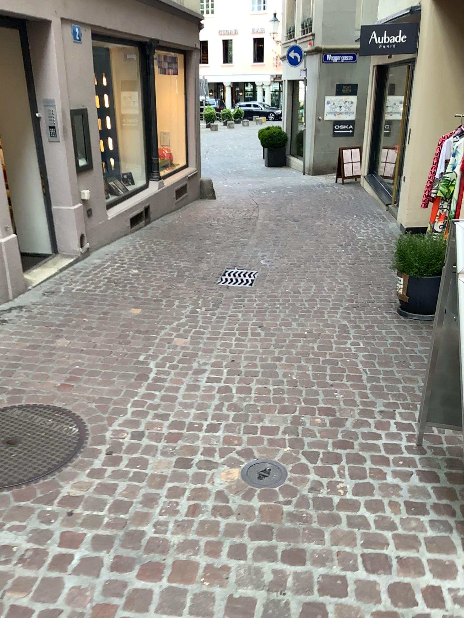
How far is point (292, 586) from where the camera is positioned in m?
1.77

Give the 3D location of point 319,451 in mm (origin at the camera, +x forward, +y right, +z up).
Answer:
(2533, 433, -735)

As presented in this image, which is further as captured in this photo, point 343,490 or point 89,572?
point 343,490

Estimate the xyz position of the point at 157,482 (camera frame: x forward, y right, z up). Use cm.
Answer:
(234, -34, -82)

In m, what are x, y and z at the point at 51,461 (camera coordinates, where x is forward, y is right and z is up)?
(2.48, -0.87, -0.77)

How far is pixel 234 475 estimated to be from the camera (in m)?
2.38

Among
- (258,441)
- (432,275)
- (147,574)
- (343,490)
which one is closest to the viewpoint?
(147,574)

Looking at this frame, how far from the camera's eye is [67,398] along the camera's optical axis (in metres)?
3.06

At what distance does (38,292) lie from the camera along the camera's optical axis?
16.1 ft

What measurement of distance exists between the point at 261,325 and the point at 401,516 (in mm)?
2274

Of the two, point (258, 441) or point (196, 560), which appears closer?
point (196, 560)

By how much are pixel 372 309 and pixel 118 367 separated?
2230 millimetres

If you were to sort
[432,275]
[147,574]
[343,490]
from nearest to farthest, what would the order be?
[147,574], [343,490], [432,275]

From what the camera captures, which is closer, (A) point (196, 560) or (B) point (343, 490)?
(A) point (196, 560)

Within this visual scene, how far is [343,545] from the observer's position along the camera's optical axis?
1.94 metres

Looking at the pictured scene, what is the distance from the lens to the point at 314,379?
329 cm

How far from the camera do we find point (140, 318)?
4.32 m

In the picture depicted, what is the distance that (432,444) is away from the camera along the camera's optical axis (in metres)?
2.51

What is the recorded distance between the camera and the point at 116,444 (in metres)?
2.63

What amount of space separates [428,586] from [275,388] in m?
1.55

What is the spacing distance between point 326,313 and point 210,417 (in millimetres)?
1846

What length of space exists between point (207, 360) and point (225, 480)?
1.33 m

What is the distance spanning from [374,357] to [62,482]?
2.18 metres
